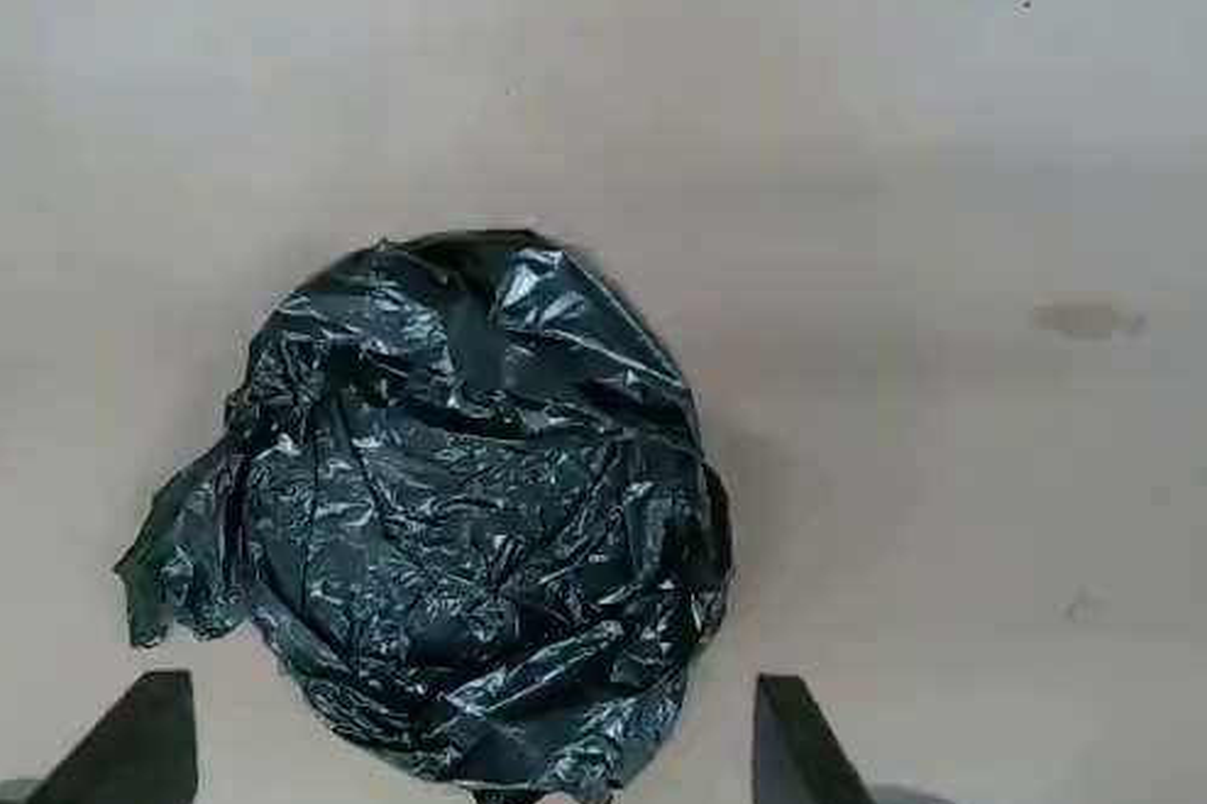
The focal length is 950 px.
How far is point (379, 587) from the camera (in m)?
0.64
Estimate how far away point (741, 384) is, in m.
0.60
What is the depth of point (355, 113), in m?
0.55
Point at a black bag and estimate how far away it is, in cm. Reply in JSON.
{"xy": [458, 502], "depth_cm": 62.1}
